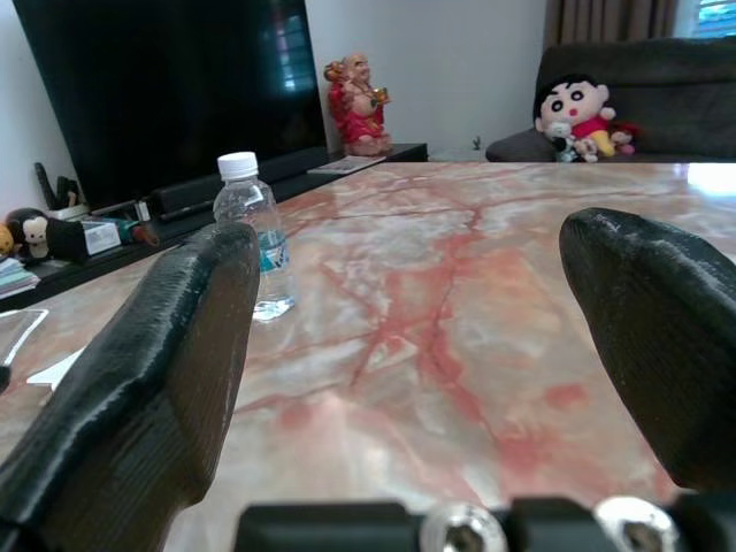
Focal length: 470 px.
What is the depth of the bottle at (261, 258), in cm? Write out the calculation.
Real size ≈ 13.7 cm
Endpoints: (227, 156), (280, 315)
Size in pixels = √((280 − 227)² + (315 − 156)²) = 168 px
Distance = focal length × real size ÷ size in pixels = 470 × 13.7 ÷ 168 = 38.3 cm
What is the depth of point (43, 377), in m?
0.33
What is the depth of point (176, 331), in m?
0.06
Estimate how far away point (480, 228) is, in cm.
54.9
